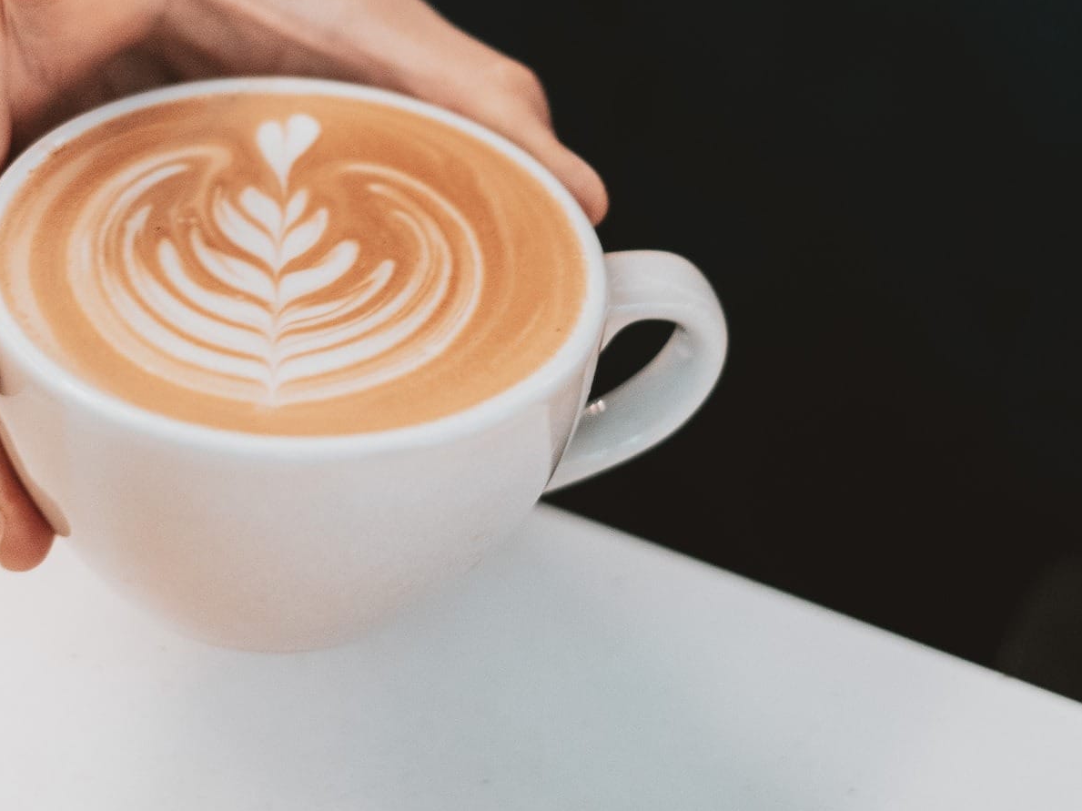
To grasp the white ceramic cup at pixel (x=329, y=492), what opening width is needed, in centimetres? No need to be exact. 9 cm
How far is the white ceramic cup at pixel (x=329, y=492) from where the picture was taken, in centimetres? No need to be exact. 42 cm
